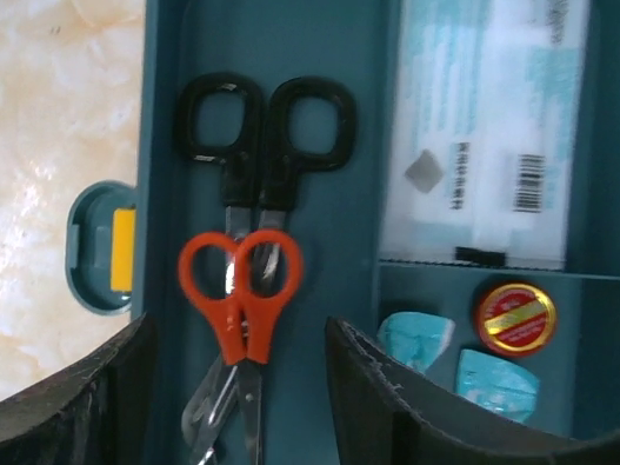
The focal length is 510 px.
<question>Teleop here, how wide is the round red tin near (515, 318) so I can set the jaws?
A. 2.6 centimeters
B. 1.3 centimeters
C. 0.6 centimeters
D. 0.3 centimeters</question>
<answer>A</answer>
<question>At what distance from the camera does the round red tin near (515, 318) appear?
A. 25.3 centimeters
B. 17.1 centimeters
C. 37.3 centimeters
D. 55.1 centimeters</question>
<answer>B</answer>
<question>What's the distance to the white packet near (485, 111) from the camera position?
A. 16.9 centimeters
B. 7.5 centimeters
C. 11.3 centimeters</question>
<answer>A</answer>
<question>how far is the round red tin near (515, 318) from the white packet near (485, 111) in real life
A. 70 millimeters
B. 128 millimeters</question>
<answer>A</answer>
